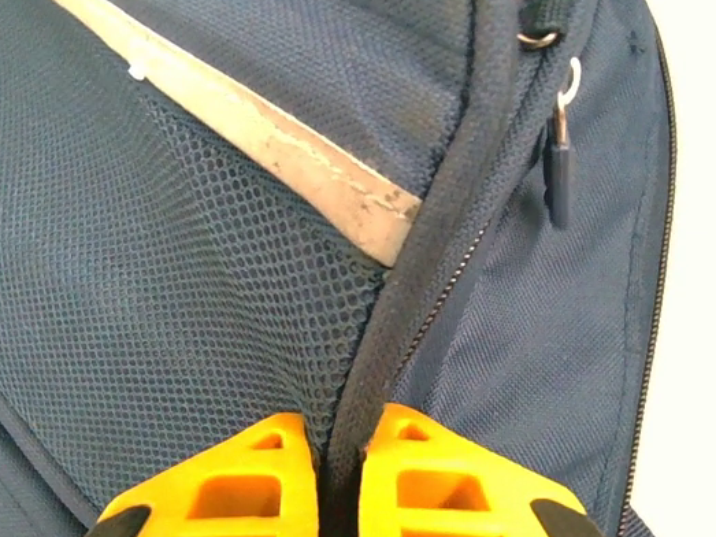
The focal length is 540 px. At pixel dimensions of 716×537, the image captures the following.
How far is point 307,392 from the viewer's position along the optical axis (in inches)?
3.44

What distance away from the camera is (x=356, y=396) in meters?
0.079

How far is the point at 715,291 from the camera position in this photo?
0.683 feet

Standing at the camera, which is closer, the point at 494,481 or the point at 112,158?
the point at 494,481

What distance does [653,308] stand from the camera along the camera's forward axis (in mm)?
201

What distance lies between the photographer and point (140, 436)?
0.382ft

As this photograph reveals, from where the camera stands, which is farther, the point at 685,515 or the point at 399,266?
the point at 685,515

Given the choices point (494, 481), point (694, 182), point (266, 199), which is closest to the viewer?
point (494, 481)

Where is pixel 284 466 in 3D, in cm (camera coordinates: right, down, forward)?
(-1.0, 2.7, 7.3)

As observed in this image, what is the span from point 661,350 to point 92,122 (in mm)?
205

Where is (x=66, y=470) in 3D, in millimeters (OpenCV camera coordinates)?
(-68, 47, 122)

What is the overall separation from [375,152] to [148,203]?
63 mm

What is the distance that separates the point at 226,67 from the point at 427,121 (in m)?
0.041

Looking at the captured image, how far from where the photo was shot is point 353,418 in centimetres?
8.0

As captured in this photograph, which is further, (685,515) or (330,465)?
(685,515)

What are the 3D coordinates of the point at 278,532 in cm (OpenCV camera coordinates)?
(-0.9, 2.9, 5.9)

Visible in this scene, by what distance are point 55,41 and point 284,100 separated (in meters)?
0.094

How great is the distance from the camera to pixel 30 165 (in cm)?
13.9

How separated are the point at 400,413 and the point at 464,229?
0.031 m

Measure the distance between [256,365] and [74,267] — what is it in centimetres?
5.9

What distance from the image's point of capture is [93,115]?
132mm

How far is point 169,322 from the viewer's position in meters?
0.117

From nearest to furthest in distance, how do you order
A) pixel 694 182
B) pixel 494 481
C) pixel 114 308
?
1. pixel 494 481
2. pixel 114 308
3. pixel 694 182
